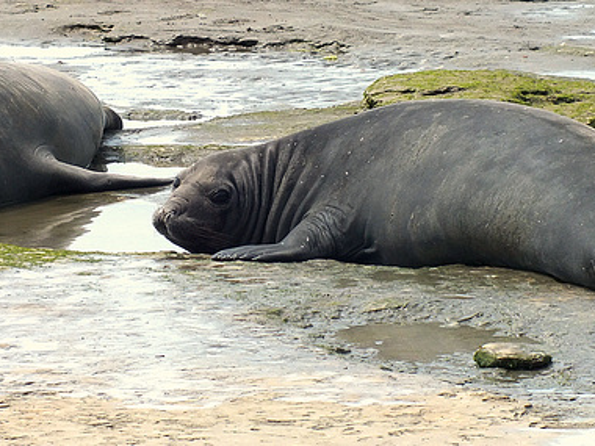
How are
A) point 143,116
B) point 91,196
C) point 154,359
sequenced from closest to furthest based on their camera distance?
point 154,359
point 91,196
point 143,116

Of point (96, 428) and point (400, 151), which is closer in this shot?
point (96, 428)

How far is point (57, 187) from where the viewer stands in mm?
16419

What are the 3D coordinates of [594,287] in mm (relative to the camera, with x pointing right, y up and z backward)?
(1076, -233, -9914)

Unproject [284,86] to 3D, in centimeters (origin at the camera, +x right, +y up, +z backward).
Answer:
(-12, 127, -2538)

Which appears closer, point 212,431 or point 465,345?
point 212,431

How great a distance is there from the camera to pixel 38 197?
54.0 ft

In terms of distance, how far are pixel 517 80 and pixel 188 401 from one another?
472 inches

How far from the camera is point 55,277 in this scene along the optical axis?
34.3ft

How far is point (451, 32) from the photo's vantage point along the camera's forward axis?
3268 centimetres

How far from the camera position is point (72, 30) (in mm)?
35213

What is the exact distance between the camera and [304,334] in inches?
334

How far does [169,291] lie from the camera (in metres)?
9.85

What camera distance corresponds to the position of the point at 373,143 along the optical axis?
1229 centimetres

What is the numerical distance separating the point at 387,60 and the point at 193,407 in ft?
74.3

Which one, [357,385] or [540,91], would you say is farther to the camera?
[540,91]

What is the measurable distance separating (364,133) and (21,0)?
28049 mm

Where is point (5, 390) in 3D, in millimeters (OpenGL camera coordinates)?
(-732, -420, -6830)

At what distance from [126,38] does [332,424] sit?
2780 centimetres

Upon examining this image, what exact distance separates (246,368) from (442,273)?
3426 mm

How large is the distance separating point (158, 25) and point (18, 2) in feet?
17.7

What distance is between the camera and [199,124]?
68.3ft

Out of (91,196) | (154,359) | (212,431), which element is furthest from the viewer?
(91,196)
